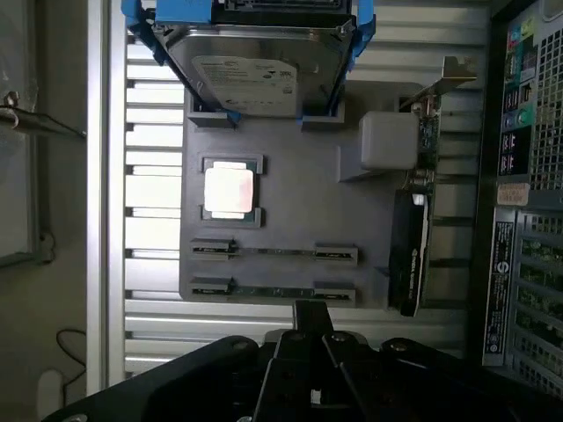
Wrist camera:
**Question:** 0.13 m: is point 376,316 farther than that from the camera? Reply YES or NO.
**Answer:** YES

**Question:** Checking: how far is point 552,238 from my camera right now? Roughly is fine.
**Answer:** Approx. 0.26 m

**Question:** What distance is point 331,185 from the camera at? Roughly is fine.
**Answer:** Approx. 0.31 m

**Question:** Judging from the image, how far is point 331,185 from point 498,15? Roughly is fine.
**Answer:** Approx. 0.20 m

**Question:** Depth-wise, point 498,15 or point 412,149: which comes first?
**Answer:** Point 412,149

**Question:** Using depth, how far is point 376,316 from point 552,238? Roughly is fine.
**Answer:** Approx. 0.15 m

